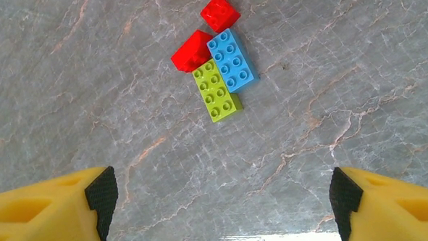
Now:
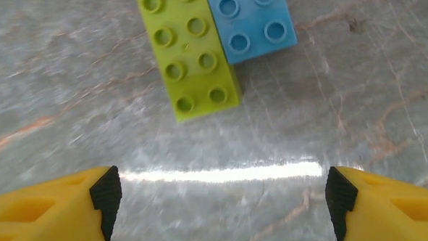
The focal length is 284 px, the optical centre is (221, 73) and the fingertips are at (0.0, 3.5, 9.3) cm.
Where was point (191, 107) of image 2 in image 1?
[216, 114]
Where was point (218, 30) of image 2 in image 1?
[223, 79]
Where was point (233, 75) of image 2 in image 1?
[231, 96]
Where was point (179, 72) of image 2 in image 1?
[210, 100]
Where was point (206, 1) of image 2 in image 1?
[217, 69]
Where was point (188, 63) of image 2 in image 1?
[213, 95]
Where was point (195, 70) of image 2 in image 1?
[216, 97]
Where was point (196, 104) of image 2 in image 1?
[218, 112]
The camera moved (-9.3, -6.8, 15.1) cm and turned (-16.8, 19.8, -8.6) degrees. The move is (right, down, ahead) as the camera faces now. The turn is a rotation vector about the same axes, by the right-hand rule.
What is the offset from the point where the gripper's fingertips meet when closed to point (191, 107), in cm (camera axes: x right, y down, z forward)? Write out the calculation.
Match in image 1: (216, 114)
Lens distortion: small
Without the rotation = (216, 114) rotated by (16.8, -19.8, 8.6) degrees = (112, 20)
Shift in y = 20 - 107 = -87 px
Pixels from centre = 20 - 73 = -53 px
Depth = (focal length * move down - pixels from centre * move ahead) / shift = (284 * (-6.8) - (-53) * 15.1) / (-87) = (-1931.2 - (-800.3)) / (-87) = -1130.9 / (-87) = 13.0 cm
Right of the camera = (x - centre x) * depth / focal length = (191 - 221) * 13.0 / 284 = -1.4 cm
Down from the camera = (y - centre y) * depth / focal length = (107 - 73) * 13.0 / 284 = 1.6 cm
From the fingertips = (right, down, depth) - fingertips = (-1.4, 1.6, 13.0) - (0.0, 3.5, 9.3) = (-1.4, -1.9, 3.7) cm
Is that point where the fingertips would close? no
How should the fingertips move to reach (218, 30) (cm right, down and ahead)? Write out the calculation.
Match in image 1: (223, 79)
Lens distortion: small
Without the rotation = (223, 79) rotated by (16.8, -19.8, 8.6) degrees = (124, -17)
Shift in x = 124 - 218 = -94 px
Pixels from centre = 124 - 221 = -97 px
Depth = (focal length * move right - pixels from centre * move ahead) / shift = (284 * (-9.3) - (-97) * 15.1) / (-94) = (-2641.2 - (-1464.7)) / (-94) = -1176.5 / (-94) = 12.5 cm
Right of the camera = (x - centre x) * depth / focal length = (218 - 221) * 12.5 / 284 = -0.1 cm
Down from the camera = (y - centre y) * depth / focal length = (30 - 73) * 12.5 / 284 = -1.9 cm
From the fingertips = (right, down, depth) - fingertips = (-0.1, -1.9, 12.5) - (0.0, 3.5, 9.3) = (-0.1, -5.4, 3.2) cm
Is that point where the fingertips would close? no
